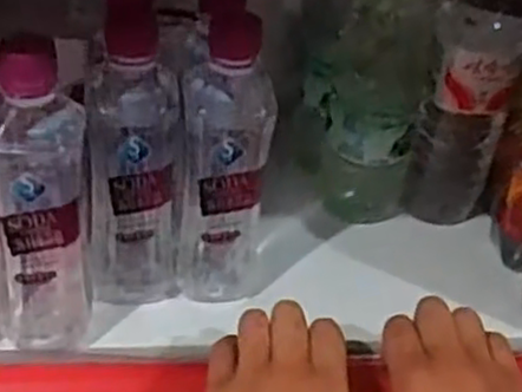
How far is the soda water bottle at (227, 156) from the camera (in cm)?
51.2
